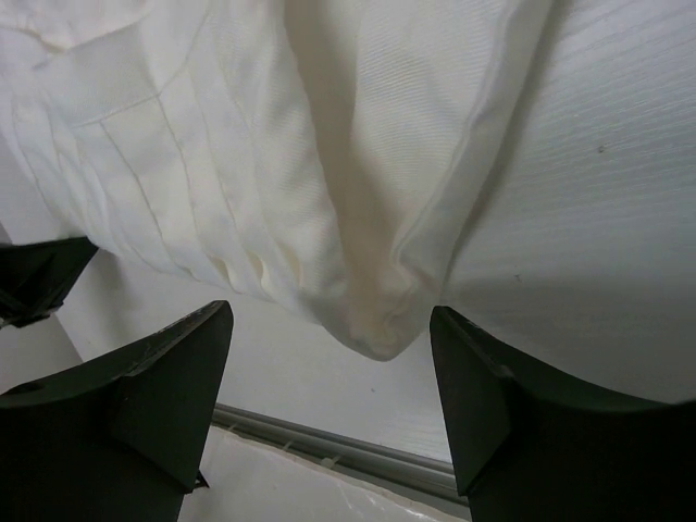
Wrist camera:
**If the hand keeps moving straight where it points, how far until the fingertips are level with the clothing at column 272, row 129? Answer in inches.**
2.3 in.

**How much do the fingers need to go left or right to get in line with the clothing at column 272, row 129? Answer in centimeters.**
Left 2.2 cm.

